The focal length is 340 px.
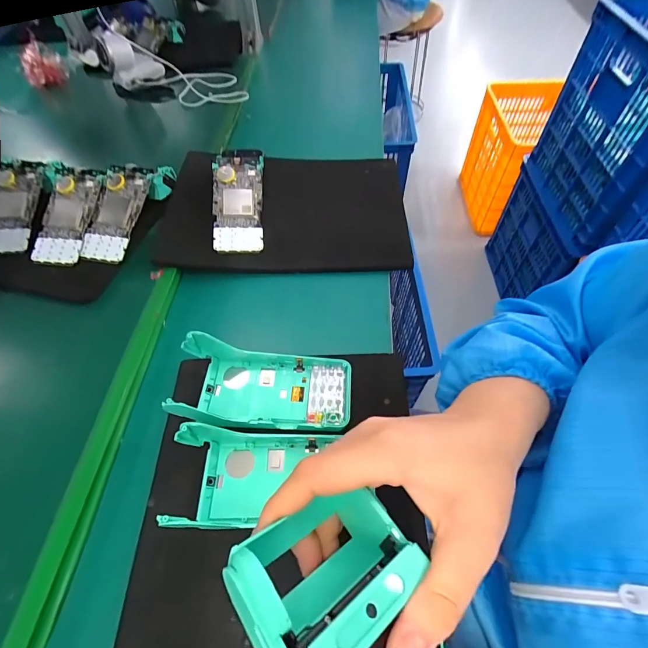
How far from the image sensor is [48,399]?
1.01 meters

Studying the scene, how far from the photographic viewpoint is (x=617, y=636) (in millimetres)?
152

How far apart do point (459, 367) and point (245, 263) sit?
0.995 feet

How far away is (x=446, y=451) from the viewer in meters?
0.17

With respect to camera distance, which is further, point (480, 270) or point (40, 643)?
point (480, 270)

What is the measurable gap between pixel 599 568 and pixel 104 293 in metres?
0.53

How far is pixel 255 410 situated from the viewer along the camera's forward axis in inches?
13.61

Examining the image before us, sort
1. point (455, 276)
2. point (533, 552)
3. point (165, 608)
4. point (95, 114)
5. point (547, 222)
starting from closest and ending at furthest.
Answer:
point (533, 552), point (165, 608), point (95, 114), point (547, 222), point (455, 276)

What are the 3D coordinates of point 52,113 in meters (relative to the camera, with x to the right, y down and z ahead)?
(-0.677, -0.523, 0.887)

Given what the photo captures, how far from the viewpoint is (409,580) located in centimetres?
14.4

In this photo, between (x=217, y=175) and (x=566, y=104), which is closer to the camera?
(x=217, y=175)

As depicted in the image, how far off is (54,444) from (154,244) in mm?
903

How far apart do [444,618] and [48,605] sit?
0.33 m

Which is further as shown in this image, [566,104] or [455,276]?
[455,276]

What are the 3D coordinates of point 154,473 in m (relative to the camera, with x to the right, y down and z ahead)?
(-0.158, 0.141, 0.319)

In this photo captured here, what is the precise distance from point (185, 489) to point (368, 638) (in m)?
0.25

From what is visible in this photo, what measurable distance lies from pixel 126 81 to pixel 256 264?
0.59m

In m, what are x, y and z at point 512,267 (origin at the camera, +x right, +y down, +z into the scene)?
(0.678, -0.199, 1.238)

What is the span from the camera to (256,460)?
323 mm

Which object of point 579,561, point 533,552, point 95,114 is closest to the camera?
point 579,561

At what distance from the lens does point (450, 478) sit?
6.61 inches

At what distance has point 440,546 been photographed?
0.16 m

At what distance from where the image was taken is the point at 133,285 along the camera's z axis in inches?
17.92
